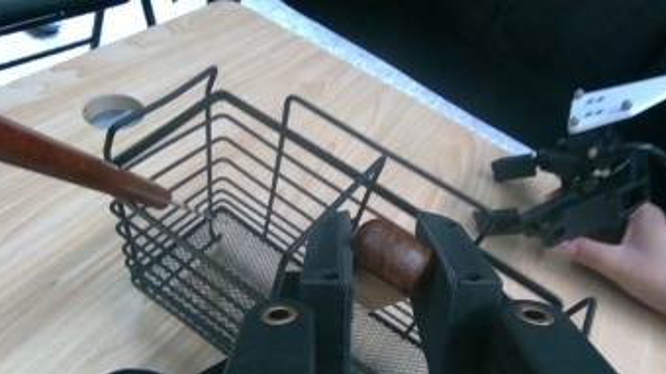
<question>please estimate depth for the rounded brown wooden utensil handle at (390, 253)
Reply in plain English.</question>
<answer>The rounded brown wooden utensil handle at (390, 253) is at a depth of 9 centimetres.</answer>
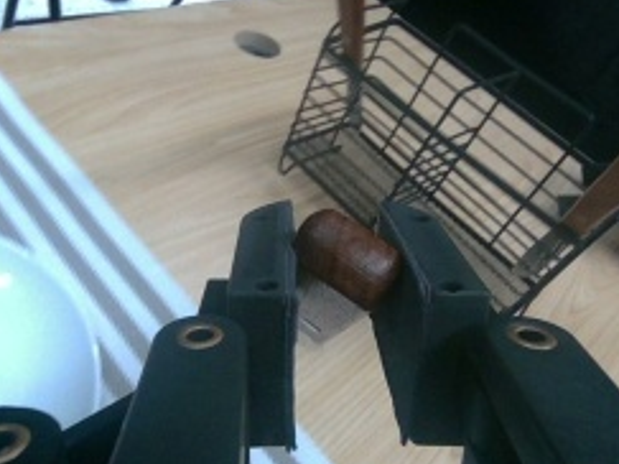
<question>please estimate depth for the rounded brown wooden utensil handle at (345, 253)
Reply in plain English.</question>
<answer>The rounded brown wooden utensil handle at (345, 253) is at a depth of 9 centimetres.</answer>
